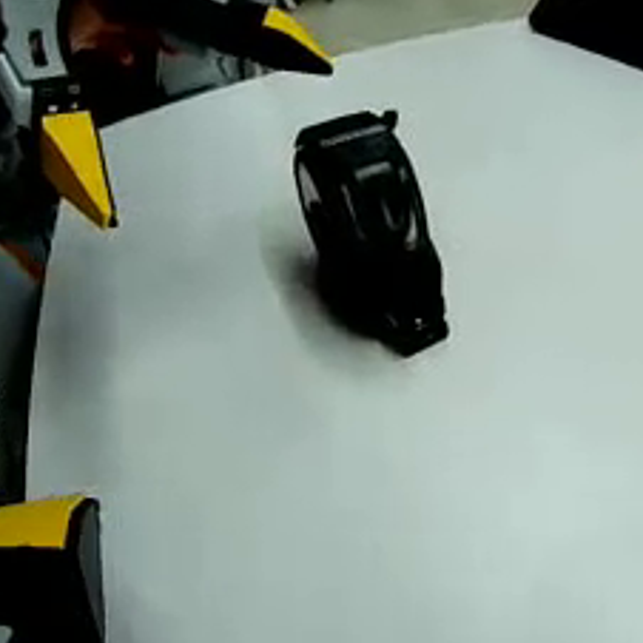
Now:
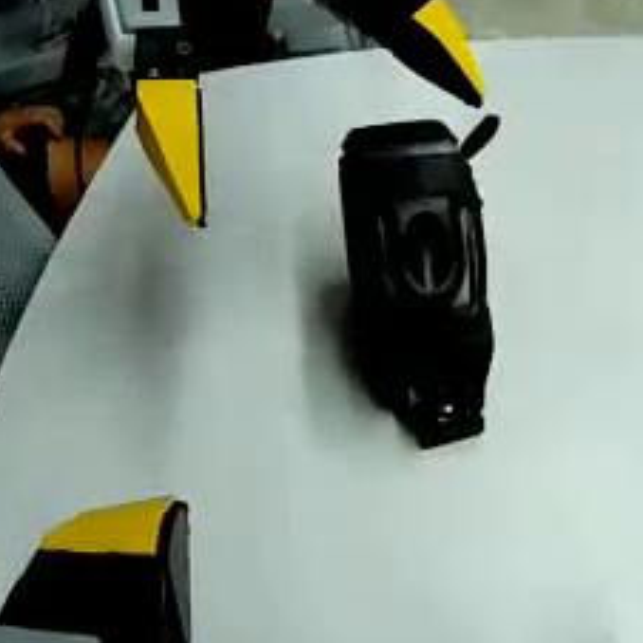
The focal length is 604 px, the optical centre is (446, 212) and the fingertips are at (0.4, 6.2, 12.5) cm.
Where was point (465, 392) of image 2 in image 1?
[430, 305]
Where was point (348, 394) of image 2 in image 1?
[335, 332]
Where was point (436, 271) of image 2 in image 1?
[393, 215]
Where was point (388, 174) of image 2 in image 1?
[342, 153]
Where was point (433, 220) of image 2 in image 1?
[383, 178]
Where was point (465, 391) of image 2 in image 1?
[430, 303]
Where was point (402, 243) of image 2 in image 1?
[365, 198]
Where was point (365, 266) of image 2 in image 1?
[330, 230]
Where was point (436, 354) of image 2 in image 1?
[403, 283]
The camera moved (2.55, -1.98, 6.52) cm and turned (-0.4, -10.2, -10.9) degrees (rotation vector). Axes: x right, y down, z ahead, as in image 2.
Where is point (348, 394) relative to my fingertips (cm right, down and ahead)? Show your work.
Same point in image 1: (335, 332)
Lens distortion: small
With the camera's turn undone = (335, 332) rotated by (0.4, 10.2, 10.9) degrees = (423, 313)
Disparity in y = 313 - 394 = -81 px
Pixels from centre = 313 - 212 = 101 px
Depth = (focal length · move down - pixels from centre · move ahead) / disparity = (604 · (-1.98) - 101 · 6.52) / (-81) = (-1195.92 - 658.52) / (-81) = -1854.44 / (-81) = 22.9 cm
Right of the camera ≈ -3.9 cm
Down from the camera ≈ 7.2 cm
From the fingertips = (right, down, depth) - fingertips = (-3.9, 7.2, 22.9) - (0.4, 6.2, 12.5) = (-4.3, 1.0, 10.4) cm
Between the fingers? no
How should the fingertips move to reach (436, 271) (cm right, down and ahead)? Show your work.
Same point in image 1: (393, 215)
Lens distortion: small
With the camera's turn undone = (393, 215) rotated by (0.4, 10.2, 10.9) degrees = (501, 211)
Disparity in x = 501 - 436 = 65 px
Pixels from centre = 501 - 446 = 55 px
Depth = (focal length · move right - pixels from centre · move ahead) / disparity = (604 · 2.55 - 55 · 6.52) / 65 = (1540.2 - 358.6) / 65 = 1181.6 / 65 = 18.2 cm
Right of the camera = (x - centre x) · depth / focal length = (436 - 446) · 18.2 / 604 = -0.3 cm
Down from the camera = (y - centre y) · depth / focal length = (271 - 212) · 18.2 / 604 = 1.8 cm
From the fingertips = (right, down, depth) - fingertips = (-0.3, 1.8, 18.2) - (0.4, 6.2, 12.5) = (-0.7, -4.4, 5.7) cm
Between the fingers? no
